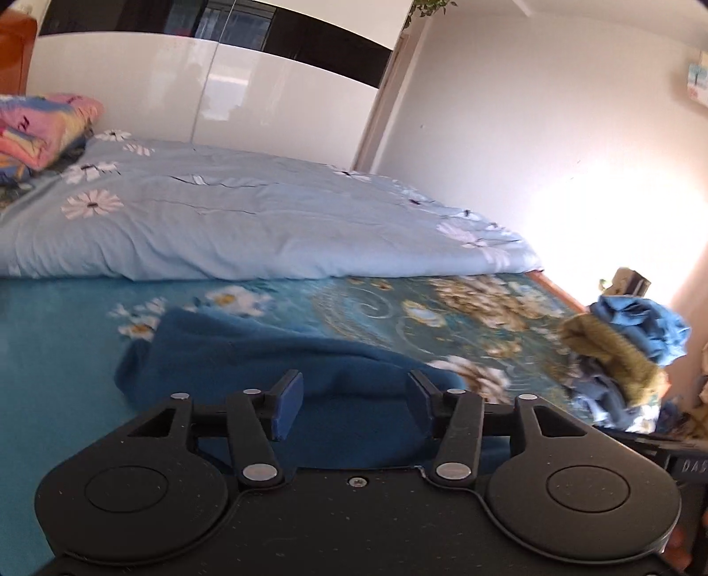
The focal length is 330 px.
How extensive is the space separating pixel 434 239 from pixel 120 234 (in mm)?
713

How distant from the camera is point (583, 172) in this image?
68.85 inches

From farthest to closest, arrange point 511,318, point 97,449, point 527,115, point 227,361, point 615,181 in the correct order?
point 527,115
point 615,181
point 511,318
point 227,361
point 97,449

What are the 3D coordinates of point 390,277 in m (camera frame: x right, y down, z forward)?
(0.062, -0.039, 0.671)

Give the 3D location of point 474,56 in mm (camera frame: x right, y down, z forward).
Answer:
(1060, -2214, 2338)

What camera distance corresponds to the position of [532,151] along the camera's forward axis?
2.058m

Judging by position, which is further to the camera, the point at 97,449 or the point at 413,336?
the point at 413,336

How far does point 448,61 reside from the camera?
2585 millimetres

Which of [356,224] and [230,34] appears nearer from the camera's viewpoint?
[356,224]

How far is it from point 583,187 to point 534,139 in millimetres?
550

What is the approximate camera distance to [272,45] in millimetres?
1335

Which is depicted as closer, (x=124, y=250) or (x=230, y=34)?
(x=124, y=250)

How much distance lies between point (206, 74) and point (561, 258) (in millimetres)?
2431

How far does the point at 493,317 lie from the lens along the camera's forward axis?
666 mm

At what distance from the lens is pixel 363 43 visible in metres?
1.545

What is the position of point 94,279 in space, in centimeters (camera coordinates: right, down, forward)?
(-38.1, -2.5, 36.2)

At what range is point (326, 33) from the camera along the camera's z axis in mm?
1417

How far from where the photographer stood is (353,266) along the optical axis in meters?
0.608

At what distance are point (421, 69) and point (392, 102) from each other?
1.732 feet

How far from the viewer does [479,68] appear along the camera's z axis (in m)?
2.318

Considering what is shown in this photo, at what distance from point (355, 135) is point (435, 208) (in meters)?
1.036

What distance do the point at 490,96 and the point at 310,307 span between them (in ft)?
9.042

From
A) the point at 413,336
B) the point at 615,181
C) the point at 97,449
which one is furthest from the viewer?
the point at 615,181
